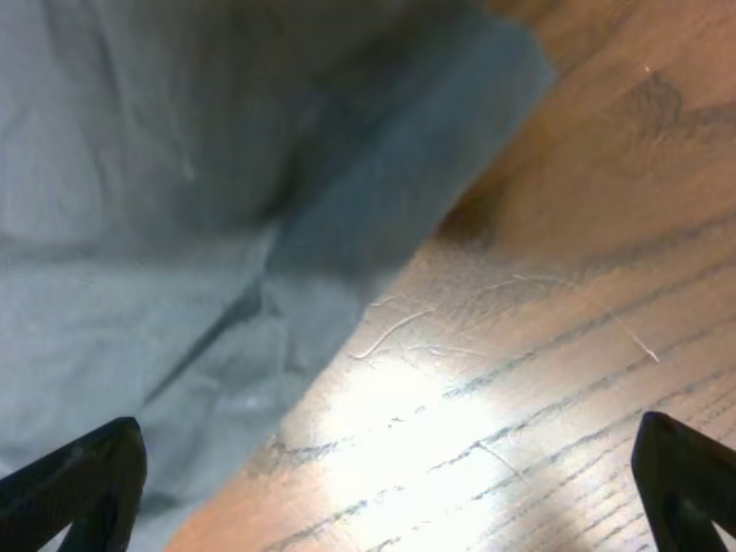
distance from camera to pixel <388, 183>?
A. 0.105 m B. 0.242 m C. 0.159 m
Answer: C
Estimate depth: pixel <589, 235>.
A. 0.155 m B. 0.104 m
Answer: A
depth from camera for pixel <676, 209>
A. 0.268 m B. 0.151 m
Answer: B
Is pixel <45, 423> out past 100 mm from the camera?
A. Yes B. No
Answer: A
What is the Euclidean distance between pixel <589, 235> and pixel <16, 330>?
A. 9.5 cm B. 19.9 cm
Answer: B
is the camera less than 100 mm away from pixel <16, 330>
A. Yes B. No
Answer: B
